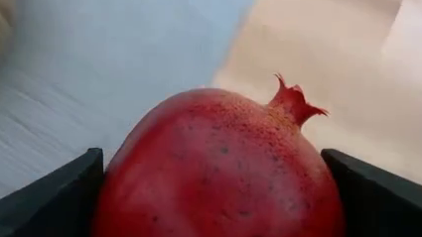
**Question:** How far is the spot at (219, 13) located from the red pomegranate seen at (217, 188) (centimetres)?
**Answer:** Best guess: 16.0 centimetres.

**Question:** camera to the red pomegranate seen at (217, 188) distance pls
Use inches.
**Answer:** Estimated at 3.0 inches.

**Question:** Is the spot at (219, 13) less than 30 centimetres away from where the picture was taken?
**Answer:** yes

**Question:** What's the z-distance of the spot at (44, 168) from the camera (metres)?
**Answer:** Roughly 0.208 metres from the viewpoint.

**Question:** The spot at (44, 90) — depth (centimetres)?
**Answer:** Looks like 21.5 centimetres.

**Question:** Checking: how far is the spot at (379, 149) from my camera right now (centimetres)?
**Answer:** 19.4 centimetres from the camera.

